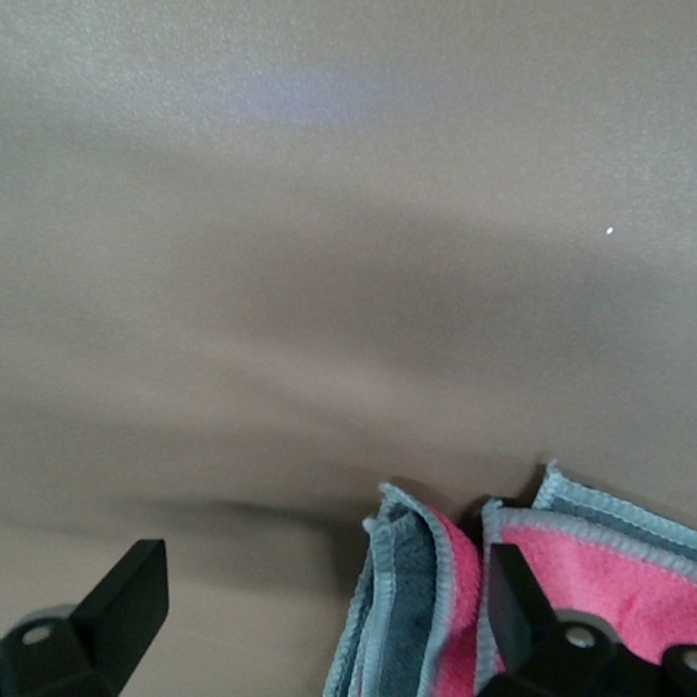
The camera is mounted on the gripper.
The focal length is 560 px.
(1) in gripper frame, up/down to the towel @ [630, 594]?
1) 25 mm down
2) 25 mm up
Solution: 1
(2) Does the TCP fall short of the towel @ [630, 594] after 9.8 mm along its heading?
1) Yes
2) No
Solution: 1
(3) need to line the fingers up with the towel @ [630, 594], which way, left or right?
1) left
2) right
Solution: 2
